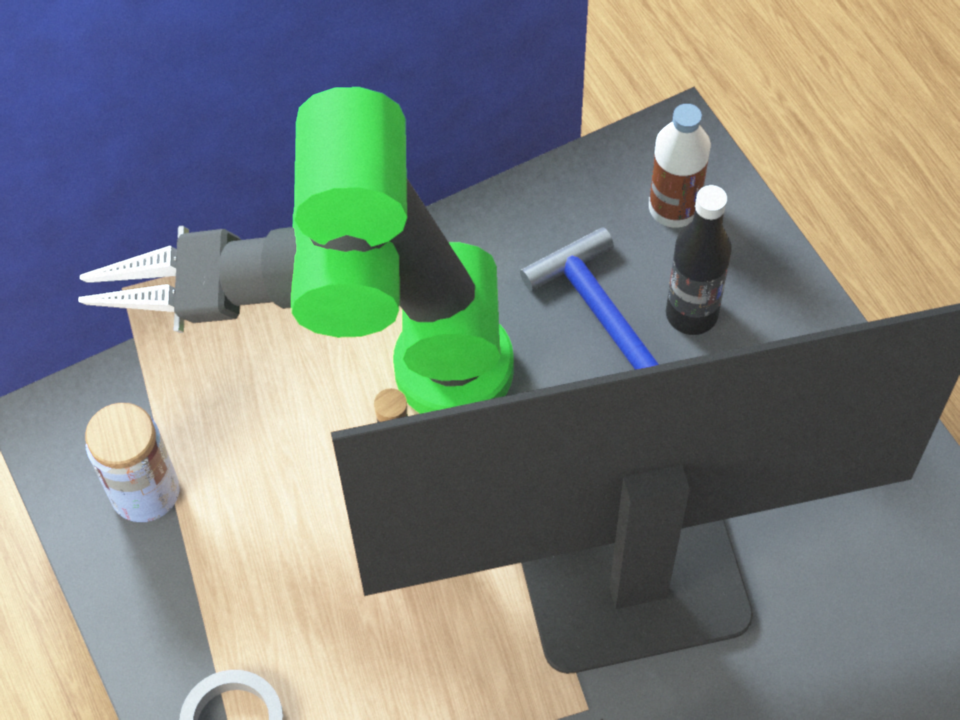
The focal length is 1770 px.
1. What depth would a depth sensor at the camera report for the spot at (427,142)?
~248 centimeters
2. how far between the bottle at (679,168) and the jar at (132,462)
~68 centimeters
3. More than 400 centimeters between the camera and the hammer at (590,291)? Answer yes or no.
no
